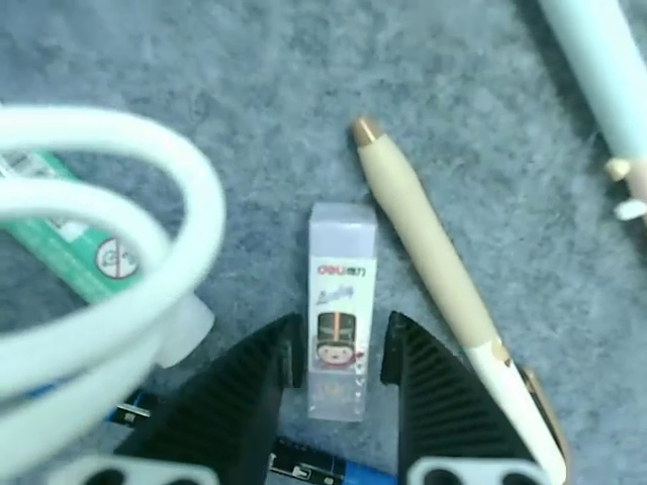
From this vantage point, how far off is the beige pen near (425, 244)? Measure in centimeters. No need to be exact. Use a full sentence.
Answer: In this image, the depth of the beige pen near (425, 244) is roughly 11 cm.
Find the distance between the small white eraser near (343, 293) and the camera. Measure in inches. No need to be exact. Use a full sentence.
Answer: The small white eraser near (343, 293) lies at roughly 4 in from the camera.
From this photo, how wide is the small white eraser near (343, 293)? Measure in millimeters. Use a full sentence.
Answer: The small white eraser near (343, 293) has a width of 16 mm.
